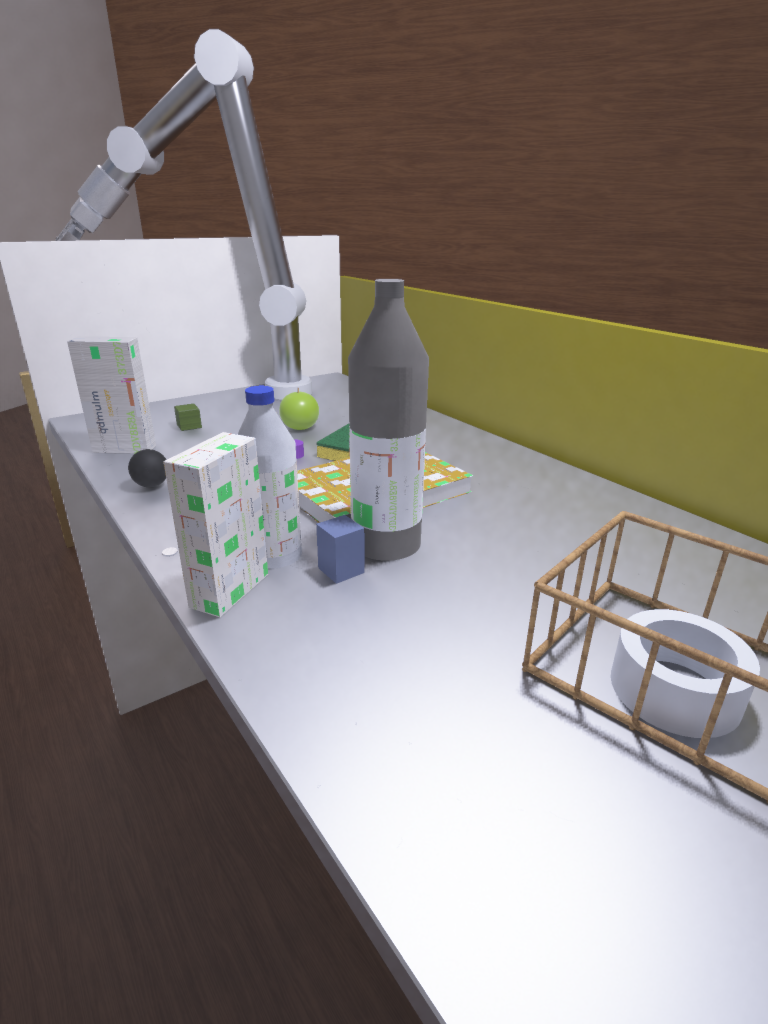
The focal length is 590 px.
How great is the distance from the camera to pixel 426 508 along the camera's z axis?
2.753ft

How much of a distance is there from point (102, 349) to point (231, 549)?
52.0cm

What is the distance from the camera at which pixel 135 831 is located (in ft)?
4.09

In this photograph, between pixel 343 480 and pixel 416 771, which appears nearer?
pixel 416 771

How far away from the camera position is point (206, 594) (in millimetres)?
605

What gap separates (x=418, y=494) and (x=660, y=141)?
3.32m

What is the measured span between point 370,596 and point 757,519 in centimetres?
52.4

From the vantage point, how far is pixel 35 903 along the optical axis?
1116 mm

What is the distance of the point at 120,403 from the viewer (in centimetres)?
97.0

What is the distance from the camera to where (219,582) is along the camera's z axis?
599 millimetres

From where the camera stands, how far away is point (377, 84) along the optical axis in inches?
135.74

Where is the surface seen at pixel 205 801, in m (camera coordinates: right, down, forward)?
(-0.393, 0.637, 1.309)

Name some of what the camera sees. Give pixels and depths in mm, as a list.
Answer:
- bottle (275, 477): 647 mm
- block (340, 548): 653 mm

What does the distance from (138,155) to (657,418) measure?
42.67 inches

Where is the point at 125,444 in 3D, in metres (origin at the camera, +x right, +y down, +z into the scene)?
(-0.436, -0.114, 1.002)

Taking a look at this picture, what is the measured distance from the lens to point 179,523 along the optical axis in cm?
57.7

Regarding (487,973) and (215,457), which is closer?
(487,973)
